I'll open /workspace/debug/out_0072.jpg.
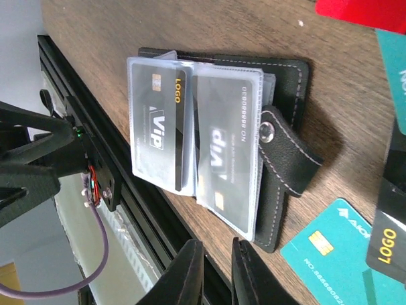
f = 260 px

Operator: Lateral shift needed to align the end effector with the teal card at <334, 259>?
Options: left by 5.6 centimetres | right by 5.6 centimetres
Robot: right by 5.6 centimetres
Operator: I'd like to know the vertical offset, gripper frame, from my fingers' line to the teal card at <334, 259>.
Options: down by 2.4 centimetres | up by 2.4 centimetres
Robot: down by 2.4 centimetres
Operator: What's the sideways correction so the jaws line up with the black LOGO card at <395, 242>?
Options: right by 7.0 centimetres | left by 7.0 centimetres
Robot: right by 7.0 centimetres
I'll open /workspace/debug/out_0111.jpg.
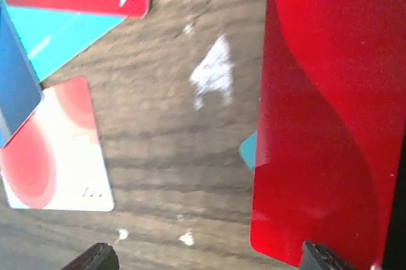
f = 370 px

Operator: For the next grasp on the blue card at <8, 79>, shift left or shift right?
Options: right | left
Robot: left
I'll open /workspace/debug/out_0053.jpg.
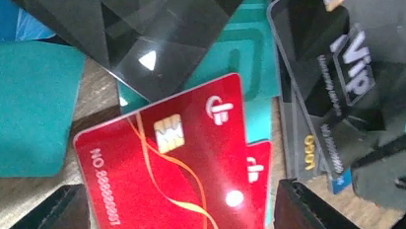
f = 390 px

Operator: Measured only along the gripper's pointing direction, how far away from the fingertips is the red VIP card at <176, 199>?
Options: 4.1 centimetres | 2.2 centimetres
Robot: 2.2 centimetres
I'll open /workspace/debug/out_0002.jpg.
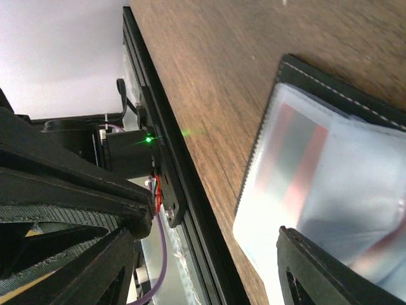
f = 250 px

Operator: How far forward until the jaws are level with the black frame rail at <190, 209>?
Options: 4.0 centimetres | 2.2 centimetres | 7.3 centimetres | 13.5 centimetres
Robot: 13.5 centimetres
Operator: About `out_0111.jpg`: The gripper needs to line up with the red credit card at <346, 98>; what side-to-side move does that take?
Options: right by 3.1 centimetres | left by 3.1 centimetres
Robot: right by 3.1 centimetres
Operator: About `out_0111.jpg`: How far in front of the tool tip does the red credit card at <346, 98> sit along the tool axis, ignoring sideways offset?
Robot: 0.8 centimetres
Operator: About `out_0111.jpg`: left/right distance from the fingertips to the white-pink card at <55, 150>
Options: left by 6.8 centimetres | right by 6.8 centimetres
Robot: left by 6.8 centimetres
